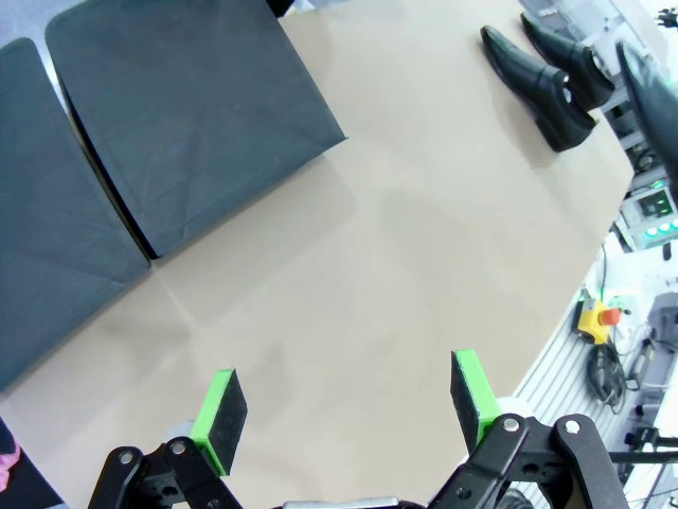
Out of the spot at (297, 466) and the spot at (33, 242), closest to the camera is the spot at (33, 242).
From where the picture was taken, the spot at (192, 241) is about 355 millimetres away.
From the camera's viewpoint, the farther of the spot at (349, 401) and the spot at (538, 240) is the spot at (538, 240).
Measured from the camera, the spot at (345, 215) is 422 millimetres away.
